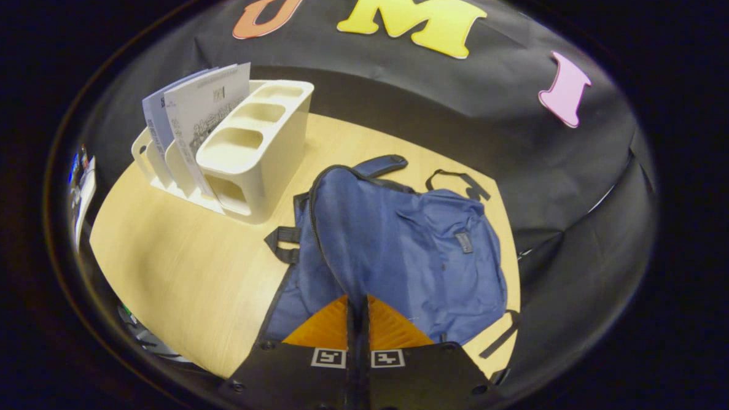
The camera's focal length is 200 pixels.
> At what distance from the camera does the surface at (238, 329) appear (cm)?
20.2cm
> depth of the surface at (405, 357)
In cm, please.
5.8cm
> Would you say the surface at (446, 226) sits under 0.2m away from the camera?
no
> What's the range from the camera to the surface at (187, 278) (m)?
0.226m
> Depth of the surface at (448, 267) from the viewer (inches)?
11.5in
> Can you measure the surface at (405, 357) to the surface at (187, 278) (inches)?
14.8in
